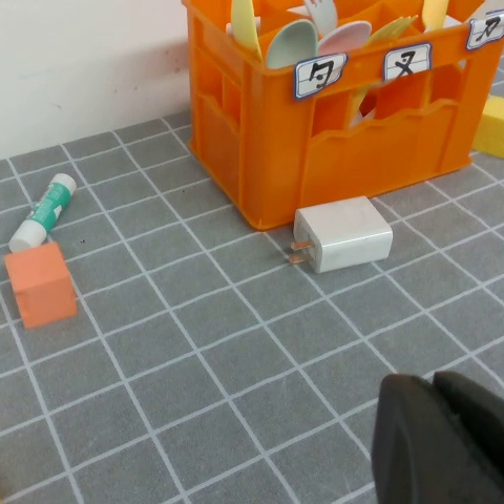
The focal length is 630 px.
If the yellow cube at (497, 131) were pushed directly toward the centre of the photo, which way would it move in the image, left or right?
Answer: left
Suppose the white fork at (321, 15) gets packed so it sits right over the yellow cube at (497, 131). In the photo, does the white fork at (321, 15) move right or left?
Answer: right
